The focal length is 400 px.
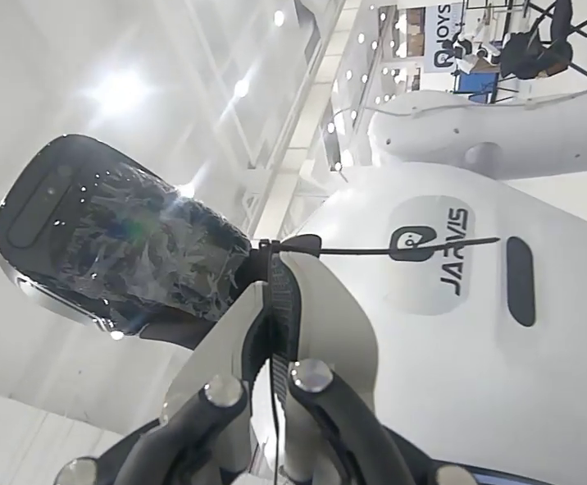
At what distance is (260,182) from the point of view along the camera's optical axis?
563.9 cm

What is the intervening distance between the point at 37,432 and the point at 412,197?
16.910ft

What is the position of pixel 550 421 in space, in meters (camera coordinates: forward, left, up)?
(0.239, -0.159, -0.109)

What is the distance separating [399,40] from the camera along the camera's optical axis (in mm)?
6286

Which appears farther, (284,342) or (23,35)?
(23,35)

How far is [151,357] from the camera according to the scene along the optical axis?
4.475 meters

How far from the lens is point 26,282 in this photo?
12.64 inches

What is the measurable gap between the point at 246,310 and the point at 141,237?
0.255 metres

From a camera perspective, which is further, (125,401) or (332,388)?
(125,401)

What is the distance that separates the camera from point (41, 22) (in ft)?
10.463

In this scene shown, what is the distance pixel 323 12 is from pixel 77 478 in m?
7.215

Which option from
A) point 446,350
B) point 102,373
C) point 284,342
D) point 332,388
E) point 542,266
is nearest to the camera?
point 332,388

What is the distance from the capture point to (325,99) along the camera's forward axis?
5864 mm

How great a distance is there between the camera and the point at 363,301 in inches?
10.96

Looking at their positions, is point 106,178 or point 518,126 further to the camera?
point 518,126

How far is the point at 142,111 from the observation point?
4107 millimetres

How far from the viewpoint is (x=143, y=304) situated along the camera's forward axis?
32.8 cm

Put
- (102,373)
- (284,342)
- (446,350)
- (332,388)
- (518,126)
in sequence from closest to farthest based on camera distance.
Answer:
(332,388)
(284,342)
(446,350)
(518,126)
(102,373)

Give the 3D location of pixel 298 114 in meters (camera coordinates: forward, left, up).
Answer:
(5.973, -0.124, 1.860)

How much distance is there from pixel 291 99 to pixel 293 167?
48.17 inches

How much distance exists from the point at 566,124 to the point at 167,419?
1.640 ft

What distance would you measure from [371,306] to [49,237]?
0.872ft

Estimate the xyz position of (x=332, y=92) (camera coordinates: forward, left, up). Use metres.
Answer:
(5.889, -0.605, 2.129)
